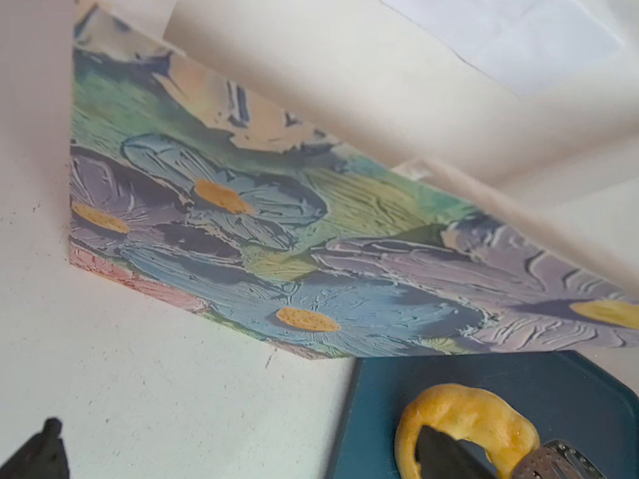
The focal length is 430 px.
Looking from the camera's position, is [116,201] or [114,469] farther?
[114,469]

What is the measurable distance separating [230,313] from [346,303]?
0.109m

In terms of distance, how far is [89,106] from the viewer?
0.092 m

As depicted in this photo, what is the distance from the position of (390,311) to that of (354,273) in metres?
0.041

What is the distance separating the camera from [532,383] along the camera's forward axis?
1.616 ft

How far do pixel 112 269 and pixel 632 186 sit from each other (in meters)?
0.263

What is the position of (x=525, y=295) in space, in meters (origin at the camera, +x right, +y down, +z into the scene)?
(0.060, 0.015, 0.148)

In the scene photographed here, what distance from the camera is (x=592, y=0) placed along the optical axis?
0.565 ft

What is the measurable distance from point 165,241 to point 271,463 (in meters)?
0.228

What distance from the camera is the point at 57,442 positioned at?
0.087 meters

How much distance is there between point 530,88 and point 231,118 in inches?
6.55

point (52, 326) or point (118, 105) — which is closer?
point (118, 105)

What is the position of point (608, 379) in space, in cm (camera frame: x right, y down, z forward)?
(30.5, 14.1, 55.1)

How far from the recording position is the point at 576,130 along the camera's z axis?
21.6 cm

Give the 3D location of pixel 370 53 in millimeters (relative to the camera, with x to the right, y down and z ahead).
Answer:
(22, -82, 206)

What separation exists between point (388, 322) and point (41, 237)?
0.237 m

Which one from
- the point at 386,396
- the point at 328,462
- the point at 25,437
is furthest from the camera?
the point at 386,396

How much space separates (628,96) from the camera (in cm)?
19.6

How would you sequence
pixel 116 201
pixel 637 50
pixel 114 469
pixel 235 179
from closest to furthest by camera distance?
pixel 235 179 < pixel 116 201 < pixel 637 50 < pixel 114 469

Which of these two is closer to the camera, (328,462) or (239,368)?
(239,368)

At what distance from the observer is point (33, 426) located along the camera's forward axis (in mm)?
254

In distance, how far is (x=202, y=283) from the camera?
0.738 feet

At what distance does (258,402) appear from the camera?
339 mm
